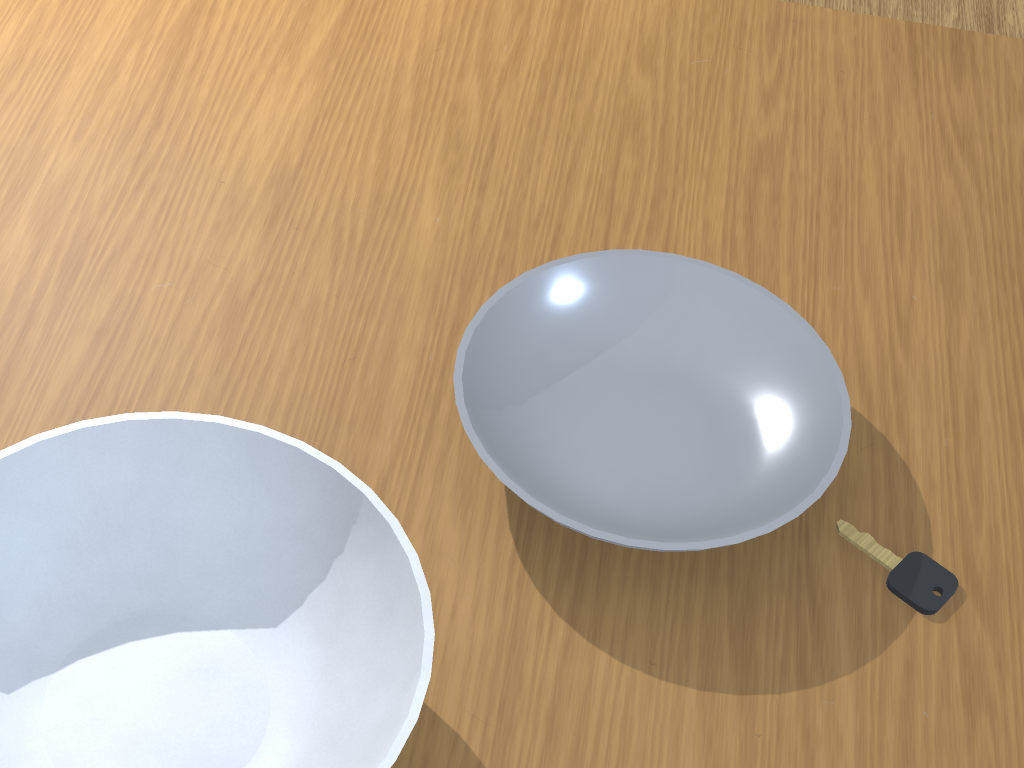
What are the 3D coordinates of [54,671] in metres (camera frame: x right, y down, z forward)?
(-0.143, 0.090, 0.523)

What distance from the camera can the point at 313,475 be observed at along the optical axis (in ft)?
1.760

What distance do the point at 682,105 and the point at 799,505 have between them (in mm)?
249

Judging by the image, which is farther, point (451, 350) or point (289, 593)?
point (451, 350)

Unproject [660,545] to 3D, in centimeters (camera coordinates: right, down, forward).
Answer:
(4.8, 5.3, 54.5)

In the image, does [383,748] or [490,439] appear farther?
[490,439]

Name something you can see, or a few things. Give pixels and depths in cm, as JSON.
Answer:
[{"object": "key", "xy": [907, 572], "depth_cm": 58.0}]

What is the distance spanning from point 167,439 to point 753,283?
22.8 centimetres

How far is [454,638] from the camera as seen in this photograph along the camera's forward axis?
1.802 ft

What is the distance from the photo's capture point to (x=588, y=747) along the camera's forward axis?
0.527 metres

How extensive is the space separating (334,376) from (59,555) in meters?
0.129

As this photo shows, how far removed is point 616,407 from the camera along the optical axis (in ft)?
2.026

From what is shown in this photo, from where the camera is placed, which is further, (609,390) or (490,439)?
(609,390)

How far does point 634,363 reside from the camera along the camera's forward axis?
24.93 inches

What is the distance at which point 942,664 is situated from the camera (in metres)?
0.559

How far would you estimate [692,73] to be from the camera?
0.763m

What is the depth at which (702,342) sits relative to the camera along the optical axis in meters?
0.636

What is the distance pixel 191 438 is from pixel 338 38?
0.277 metres
